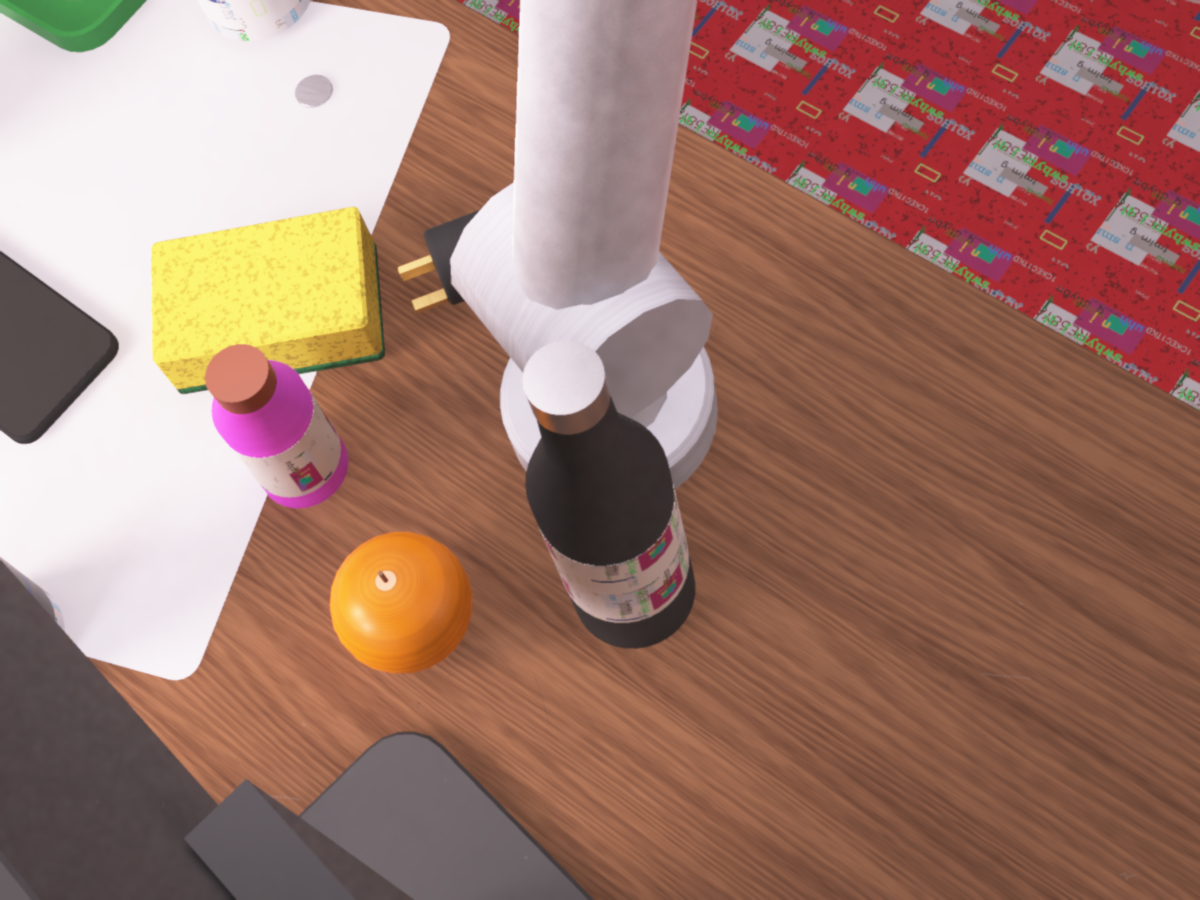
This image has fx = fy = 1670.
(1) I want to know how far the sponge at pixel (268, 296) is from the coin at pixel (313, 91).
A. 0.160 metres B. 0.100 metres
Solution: A
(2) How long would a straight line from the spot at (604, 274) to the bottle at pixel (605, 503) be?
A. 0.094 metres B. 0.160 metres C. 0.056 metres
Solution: A
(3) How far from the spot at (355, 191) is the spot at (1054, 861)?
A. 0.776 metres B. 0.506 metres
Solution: B
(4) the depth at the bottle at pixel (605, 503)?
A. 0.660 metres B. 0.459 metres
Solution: A
